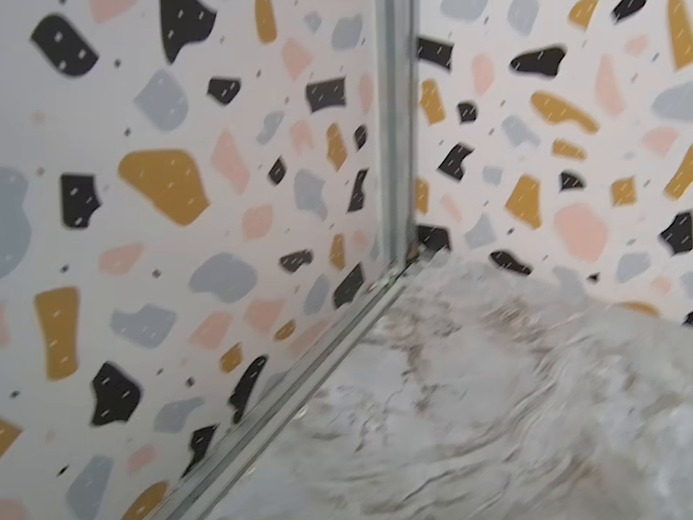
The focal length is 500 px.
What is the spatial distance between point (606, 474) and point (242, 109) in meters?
0.35

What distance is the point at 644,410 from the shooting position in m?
0.35

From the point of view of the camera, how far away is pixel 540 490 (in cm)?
31.0

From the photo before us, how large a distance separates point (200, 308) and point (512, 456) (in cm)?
24.4

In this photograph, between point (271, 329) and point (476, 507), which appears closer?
point (476, 507)

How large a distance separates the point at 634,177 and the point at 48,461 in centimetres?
47.1

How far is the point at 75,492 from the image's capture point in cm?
34.5

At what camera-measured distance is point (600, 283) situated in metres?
0.48

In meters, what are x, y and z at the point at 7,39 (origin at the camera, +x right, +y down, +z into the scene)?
(-0.144, -0.091, 0.265)

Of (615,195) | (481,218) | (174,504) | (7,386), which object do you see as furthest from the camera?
(481,218)

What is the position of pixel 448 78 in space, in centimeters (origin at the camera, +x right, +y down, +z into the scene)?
(10.2, -16.5, 47.8)

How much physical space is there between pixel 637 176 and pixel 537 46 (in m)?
0.14

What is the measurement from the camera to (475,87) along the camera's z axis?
0.47 metres

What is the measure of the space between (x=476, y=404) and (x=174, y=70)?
29.3cm

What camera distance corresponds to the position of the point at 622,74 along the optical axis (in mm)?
384

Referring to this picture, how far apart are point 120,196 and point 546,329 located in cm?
34.1

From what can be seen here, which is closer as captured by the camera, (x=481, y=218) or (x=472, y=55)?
(x=472, y=55)

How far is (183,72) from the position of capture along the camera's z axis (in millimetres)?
335

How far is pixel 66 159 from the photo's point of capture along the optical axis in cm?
29.6

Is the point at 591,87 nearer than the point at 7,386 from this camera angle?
No

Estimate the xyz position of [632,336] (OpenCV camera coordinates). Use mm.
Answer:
(265, 67, 413)

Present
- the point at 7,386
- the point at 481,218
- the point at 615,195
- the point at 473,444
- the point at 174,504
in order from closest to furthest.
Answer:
the point at 7,386 → the point at 473,444 → the point at 174,504 → the point at 615,195 → the point at 481,218

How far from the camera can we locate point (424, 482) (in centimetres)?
32.8
